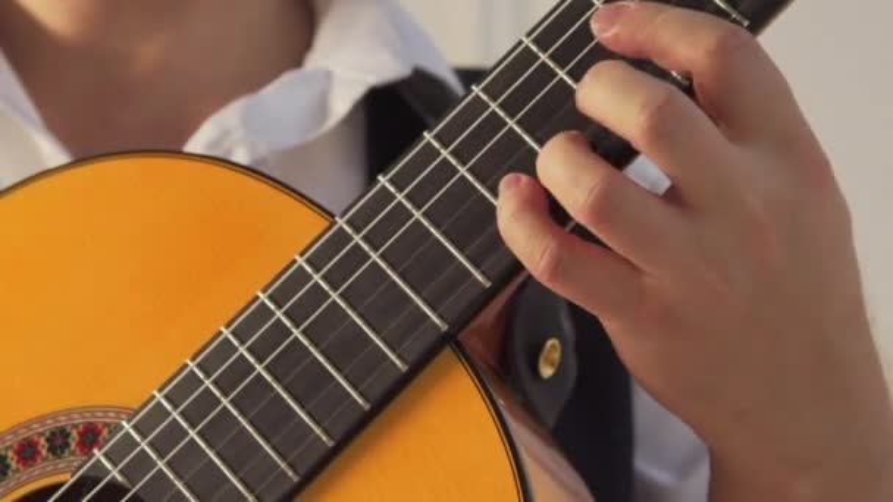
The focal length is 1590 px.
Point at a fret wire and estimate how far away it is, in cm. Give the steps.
Location: (243, 422)
Edges: (187, 360), (298, 480)
Size in pixels = sqrt((298 - 187)^2 + (480 - 360)^2) = 163 px
Physical size: about 5.7 cm
Distance from the camera = focal length * physical size / size in pixels = 1590 * 5.7 / 163 = 55.6 cm
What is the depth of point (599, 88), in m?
0.50
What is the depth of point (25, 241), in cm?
58.1
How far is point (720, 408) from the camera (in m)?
0.54
